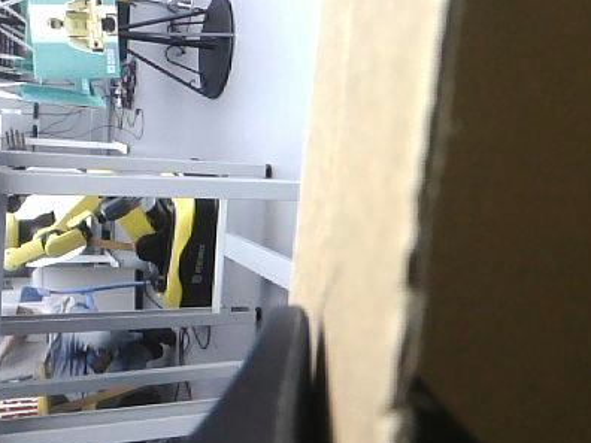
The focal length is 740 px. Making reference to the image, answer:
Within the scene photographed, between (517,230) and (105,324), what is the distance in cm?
286.0

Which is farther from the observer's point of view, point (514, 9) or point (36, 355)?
point (36, 355)

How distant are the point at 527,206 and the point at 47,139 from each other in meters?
5.555

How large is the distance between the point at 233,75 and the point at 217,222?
75.4 cm

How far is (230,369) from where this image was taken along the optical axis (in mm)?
2714

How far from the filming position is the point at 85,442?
1731mm

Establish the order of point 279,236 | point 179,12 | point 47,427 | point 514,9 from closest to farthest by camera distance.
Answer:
1. point 514,9
2. point 47,427
3. point 279,236
4. point 179,12

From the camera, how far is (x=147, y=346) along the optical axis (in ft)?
11.843

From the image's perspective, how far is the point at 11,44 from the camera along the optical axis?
341.8 centimetres

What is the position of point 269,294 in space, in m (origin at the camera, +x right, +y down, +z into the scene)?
(-0.096, 0.269, 2.768)

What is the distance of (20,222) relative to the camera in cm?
326.6

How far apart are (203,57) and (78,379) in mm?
1770

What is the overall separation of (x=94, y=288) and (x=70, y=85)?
1.015 meters

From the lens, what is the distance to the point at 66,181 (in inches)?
64.20

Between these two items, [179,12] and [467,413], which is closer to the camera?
[467,413]

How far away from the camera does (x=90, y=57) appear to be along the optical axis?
3167 mm

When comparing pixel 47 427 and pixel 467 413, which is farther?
pixel 47 427

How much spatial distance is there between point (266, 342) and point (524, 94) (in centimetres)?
4.9

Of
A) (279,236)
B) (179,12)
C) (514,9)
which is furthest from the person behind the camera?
(179,12)

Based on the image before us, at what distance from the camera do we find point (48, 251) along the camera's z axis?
10.229 ft

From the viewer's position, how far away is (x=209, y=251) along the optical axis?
3.174 metres

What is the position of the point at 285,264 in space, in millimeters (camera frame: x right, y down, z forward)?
(-30, 135, 2337)

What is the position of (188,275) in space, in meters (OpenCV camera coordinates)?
(-0.472, 0.236, 3.325)
